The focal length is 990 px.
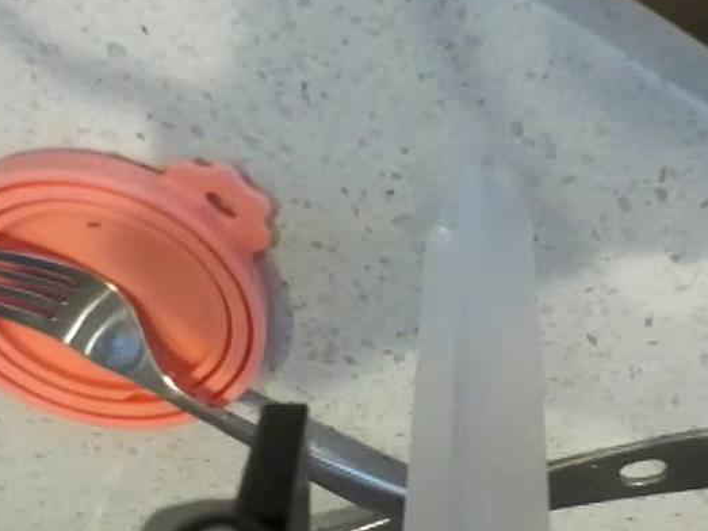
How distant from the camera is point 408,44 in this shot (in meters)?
0.22

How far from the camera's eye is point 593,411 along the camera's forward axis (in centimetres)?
28.9

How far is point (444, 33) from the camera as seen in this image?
21.9 cm

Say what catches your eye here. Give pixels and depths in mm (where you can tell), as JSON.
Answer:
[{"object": "clear tube", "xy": [475, 396]}, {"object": "fork", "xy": [107, 335], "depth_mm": 270}, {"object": "coral disc", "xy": [164, 275], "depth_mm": 263}]

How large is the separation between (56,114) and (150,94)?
2.5 centimetres

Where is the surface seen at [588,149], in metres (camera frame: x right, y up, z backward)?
(0.055, 0.027, -0.234)

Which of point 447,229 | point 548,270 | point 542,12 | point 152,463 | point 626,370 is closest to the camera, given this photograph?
point 542,12

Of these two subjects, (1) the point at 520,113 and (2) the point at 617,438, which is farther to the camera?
(2) the point at 617,438

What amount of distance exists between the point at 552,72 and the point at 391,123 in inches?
1.52

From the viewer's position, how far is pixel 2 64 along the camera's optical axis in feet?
0.77

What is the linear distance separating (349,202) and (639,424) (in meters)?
0.12

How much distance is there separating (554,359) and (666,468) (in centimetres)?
5.9

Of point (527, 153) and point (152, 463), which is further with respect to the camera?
point (152, 463)

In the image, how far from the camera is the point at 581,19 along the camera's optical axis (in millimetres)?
217

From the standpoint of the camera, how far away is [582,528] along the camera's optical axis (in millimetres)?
325

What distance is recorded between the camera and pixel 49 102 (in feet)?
0.79

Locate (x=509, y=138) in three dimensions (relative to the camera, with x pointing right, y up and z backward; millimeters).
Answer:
(37, 29, -234)

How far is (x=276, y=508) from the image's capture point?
125 millimetres
